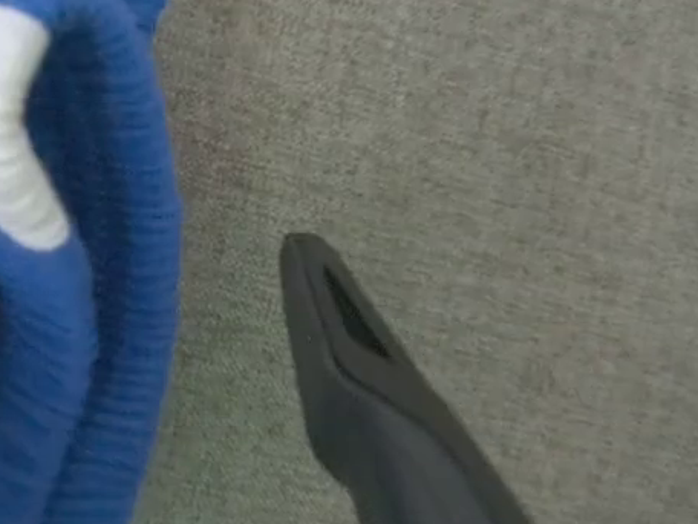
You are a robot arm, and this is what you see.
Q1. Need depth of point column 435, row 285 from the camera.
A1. 5.6 inches

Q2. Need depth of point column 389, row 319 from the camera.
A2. 5.5 inches

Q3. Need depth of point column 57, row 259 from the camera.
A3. 3.2 inches

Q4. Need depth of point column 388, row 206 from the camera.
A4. 5.3 inches

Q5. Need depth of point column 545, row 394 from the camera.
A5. 6.0 inches

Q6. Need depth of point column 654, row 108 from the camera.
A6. 6.1 inches

